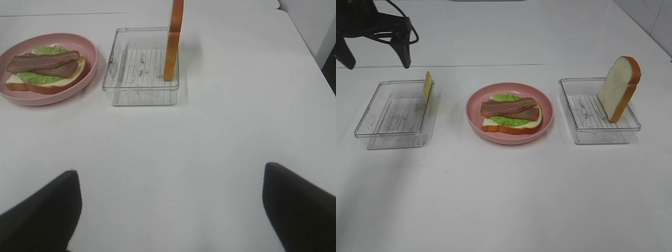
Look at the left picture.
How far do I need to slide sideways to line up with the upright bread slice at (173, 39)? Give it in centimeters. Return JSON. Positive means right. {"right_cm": 1.7}
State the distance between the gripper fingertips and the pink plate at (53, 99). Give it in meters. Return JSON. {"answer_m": 0.409}
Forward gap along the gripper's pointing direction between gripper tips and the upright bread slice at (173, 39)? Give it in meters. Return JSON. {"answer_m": 0.363}
